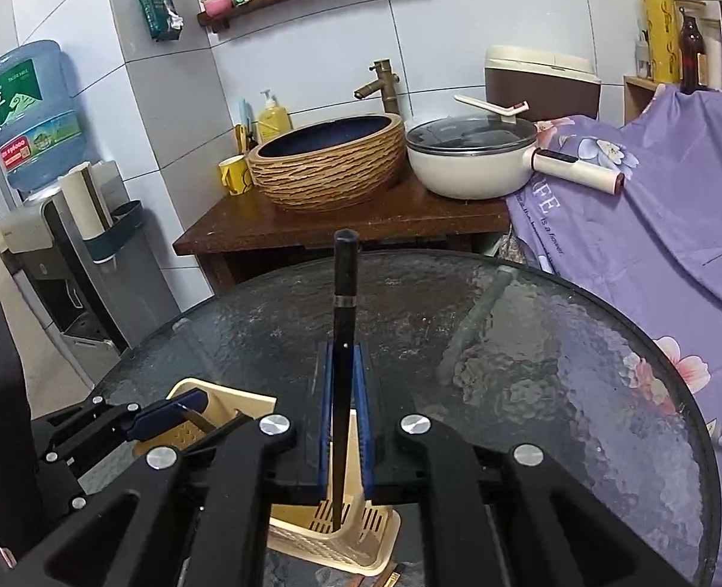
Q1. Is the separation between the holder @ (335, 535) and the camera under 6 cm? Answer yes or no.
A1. no

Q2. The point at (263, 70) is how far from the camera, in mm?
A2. about 981 mm

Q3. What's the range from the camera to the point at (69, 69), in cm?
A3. about 63.7 cm

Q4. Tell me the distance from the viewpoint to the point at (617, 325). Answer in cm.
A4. about 37.7 cm

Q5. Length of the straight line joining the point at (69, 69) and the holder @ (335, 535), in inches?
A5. about 46.8 in

